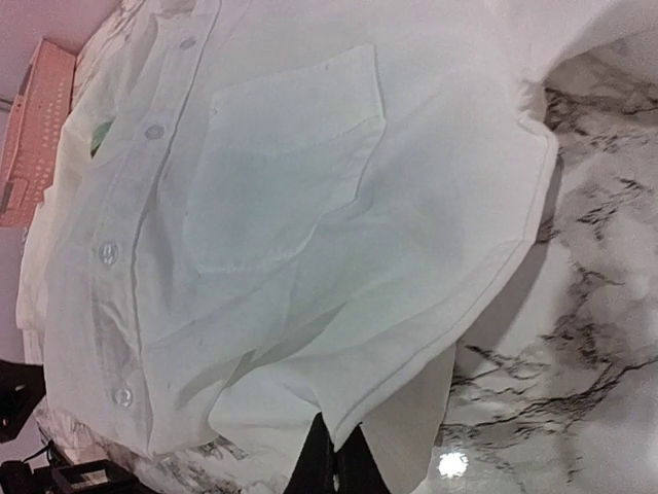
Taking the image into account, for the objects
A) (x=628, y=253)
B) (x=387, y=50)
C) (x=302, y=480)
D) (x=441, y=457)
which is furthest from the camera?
(x=387, y=50)

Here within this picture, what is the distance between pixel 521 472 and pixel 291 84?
226 mm

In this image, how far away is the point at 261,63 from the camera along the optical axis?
0.650ft

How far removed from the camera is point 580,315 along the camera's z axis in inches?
4.25

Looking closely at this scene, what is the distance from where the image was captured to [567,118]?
11.4cm

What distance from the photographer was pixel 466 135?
13.7 cm

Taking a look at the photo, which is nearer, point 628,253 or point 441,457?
point 628,253

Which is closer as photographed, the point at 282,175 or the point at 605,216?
the point at 605,216

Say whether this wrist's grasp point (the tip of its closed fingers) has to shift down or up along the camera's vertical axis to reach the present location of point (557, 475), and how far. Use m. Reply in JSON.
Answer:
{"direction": "down", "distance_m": 0.042}

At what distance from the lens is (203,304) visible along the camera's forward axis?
0.670ft

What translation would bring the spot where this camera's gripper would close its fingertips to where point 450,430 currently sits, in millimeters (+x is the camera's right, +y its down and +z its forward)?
(50, 26, 35)

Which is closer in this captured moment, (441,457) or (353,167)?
(441,457)

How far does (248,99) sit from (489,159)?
14.6cm

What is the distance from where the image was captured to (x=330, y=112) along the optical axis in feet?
0.572

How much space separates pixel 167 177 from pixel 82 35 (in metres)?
0.508

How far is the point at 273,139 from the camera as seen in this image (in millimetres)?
190

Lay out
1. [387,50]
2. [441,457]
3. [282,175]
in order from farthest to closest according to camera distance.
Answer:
[282,175], [387,50], [441,457]

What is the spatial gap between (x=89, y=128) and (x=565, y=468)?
41.0 cm

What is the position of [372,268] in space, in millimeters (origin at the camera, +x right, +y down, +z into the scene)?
(18, 10, 152)

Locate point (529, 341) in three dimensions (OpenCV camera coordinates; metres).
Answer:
(0.077, 0.037, 0.117)

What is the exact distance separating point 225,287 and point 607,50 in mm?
232

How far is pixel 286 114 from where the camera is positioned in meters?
0.187

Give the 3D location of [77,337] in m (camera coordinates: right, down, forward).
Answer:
(-0.173, 0.063, 0.192)

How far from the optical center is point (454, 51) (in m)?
0.144

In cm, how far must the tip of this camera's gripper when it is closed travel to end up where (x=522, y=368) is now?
7.8

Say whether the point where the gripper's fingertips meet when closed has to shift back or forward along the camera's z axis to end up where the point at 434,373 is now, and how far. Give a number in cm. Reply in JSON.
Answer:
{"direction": "forward", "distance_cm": 3.1}
